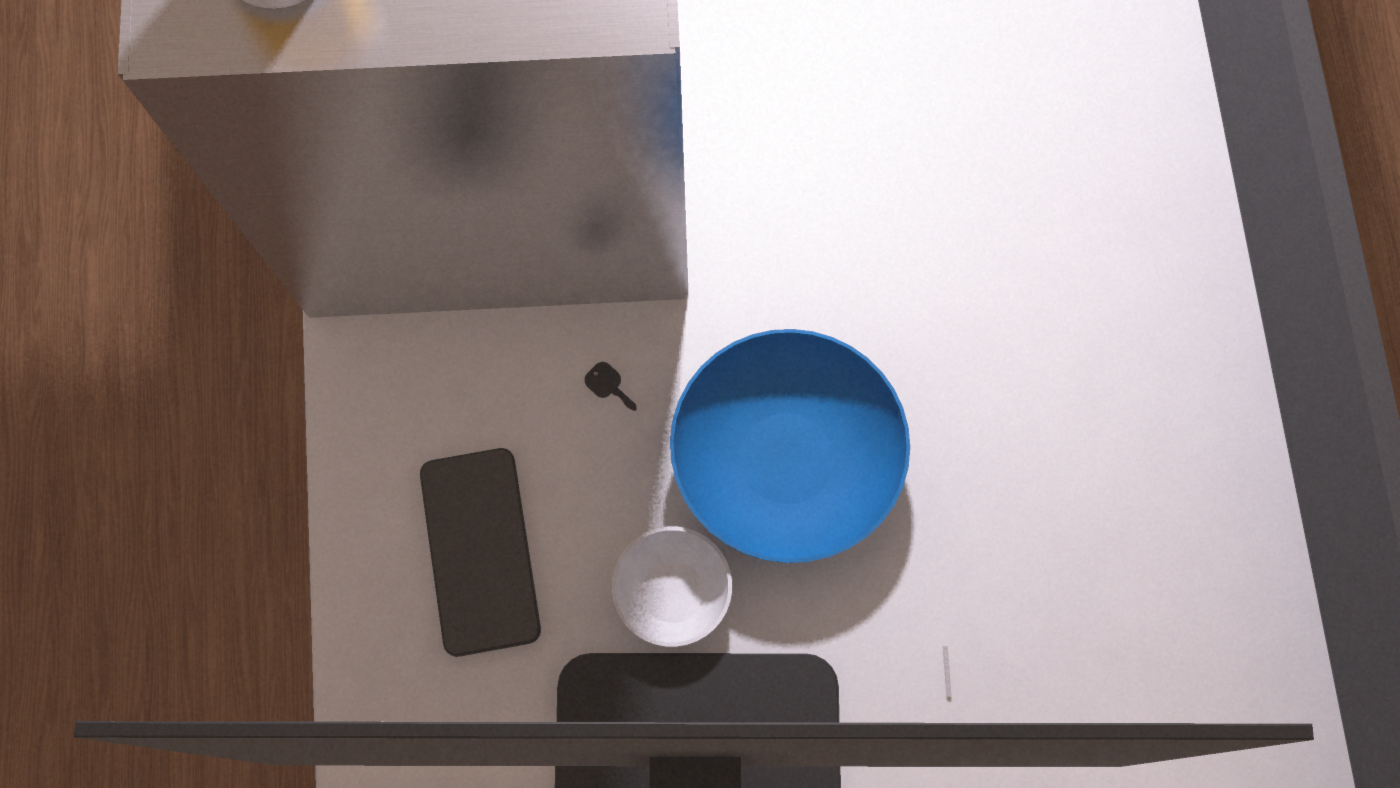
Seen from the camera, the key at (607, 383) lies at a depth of 1.29 metres.
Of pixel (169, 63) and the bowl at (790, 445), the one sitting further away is the bowl at (790, 445).
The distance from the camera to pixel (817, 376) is 1.28 metres.
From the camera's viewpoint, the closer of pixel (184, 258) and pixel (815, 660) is pixel (815, 660).
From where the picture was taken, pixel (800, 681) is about 1.22 metres away.
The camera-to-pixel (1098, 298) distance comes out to 1.31 metres.
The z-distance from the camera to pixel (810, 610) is 1.24 metres.
